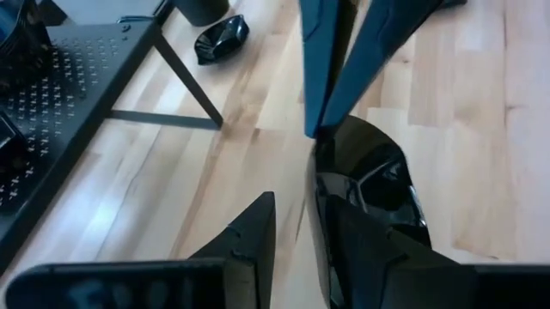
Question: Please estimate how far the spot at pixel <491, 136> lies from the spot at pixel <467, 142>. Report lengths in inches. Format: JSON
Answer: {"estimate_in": 0.9}

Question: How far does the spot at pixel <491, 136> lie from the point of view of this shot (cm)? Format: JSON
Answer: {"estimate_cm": 26.6}

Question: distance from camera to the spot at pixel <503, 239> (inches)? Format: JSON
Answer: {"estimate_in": 8.8}

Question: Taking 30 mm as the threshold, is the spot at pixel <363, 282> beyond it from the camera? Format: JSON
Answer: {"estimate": true}

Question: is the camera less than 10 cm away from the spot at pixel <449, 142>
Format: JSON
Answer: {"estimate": false}

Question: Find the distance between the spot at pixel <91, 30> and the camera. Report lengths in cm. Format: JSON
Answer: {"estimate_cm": 26.2}

